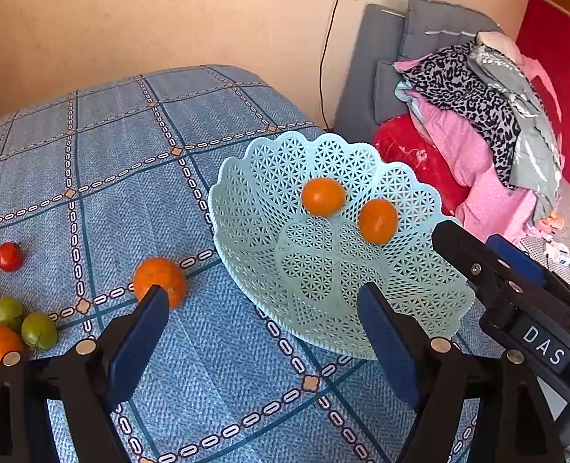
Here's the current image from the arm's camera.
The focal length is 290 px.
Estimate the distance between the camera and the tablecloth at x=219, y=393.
16.4cm
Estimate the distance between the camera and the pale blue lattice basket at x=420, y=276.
23.2cm
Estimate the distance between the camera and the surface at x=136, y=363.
7.5cm
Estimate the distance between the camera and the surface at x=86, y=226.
21.4cm
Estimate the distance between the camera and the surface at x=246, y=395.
16.8cm
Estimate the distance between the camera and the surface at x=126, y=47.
76.4cm
